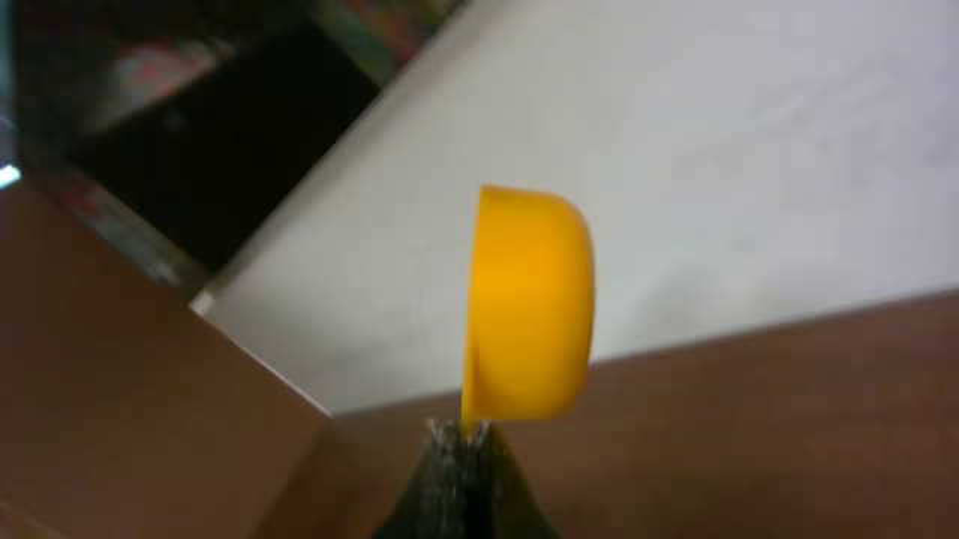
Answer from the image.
est. length of the yellow scoop: 0.05 m
the yellow scoop camera distance: 0.10 m
